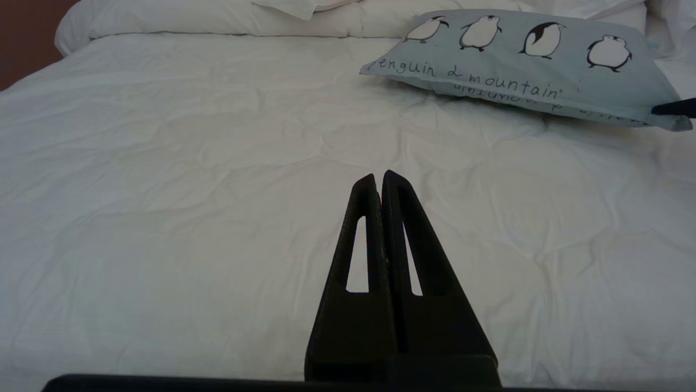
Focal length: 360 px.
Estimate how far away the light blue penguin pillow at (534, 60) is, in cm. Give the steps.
True span ≈ 49.3 cm
Edge pixels: (403, 37), (670, 84)
Span in the image = sqrt((670 - 403)^2 + (84 - 37)^2) = 271 px
Distance from the camera = focal length * true span / span in the image = 360 * 49.3 / 271 = 65.5 cm
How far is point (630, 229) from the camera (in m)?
0.491
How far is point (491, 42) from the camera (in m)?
0.695
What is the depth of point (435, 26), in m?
0.745
